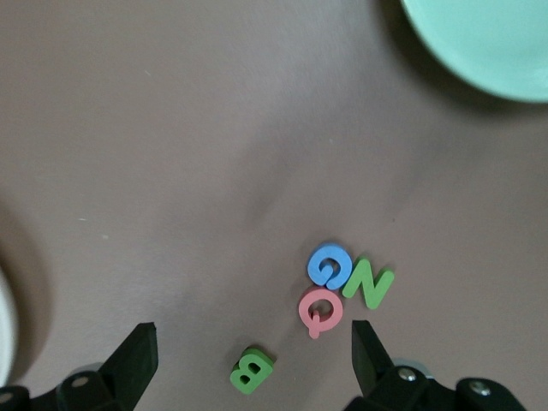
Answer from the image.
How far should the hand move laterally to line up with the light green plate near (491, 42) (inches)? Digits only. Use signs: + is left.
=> -6.1
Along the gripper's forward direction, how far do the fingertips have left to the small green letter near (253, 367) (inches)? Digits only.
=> 3.1
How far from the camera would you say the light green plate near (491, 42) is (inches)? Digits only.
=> 8.5
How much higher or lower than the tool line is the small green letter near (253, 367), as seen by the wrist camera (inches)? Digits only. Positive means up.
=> -2.9
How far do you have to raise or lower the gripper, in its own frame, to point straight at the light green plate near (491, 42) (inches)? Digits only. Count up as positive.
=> +6.3
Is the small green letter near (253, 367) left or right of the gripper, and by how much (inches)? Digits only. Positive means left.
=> +0.2
